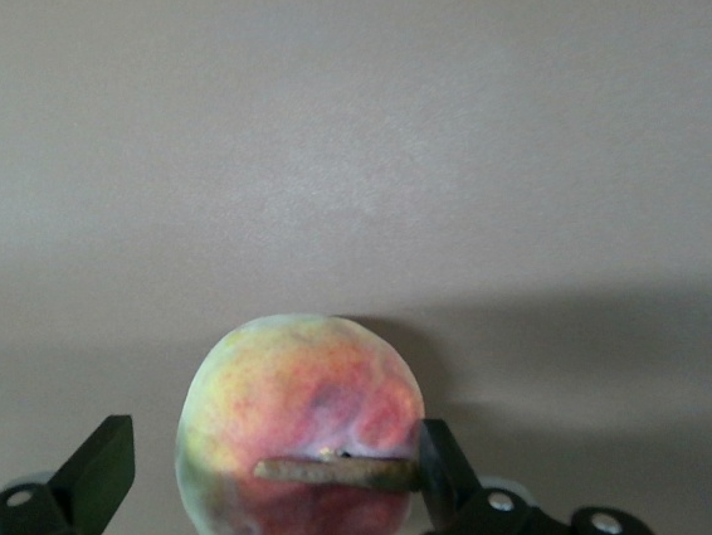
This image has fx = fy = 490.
[request] To point directly at the peach at (300,422), which way does the arm need to shift in the wrist camera view, upward or downward? Reply in plain English.
[reply] Head up to aim at the peach at (300,422).
[request] Q: lateral offset of the peach at (300,422) from the end effector's fingertips. Reply in plain English.
[reply] 0.007 metres to the right.
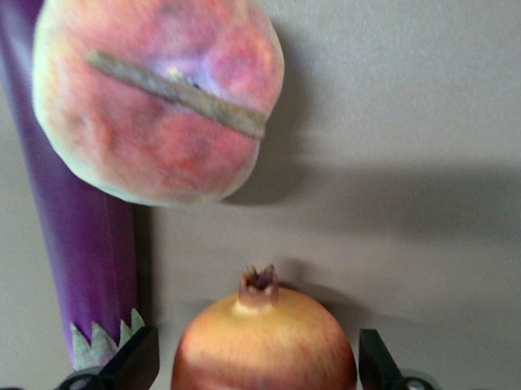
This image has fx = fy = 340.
[request] To point directly at the eggplant at (84,239), which way does the arm need to shift in the wrist camera view, upward or downward? Reply in plain English.
[reply] Head up to aim at the eggplant at (84,239).
[request] Q: lateral offset of the eggplant at (84,239) from the end effector's fingertips. Reply in plain English.
[reply] 0.079 metres to the left.
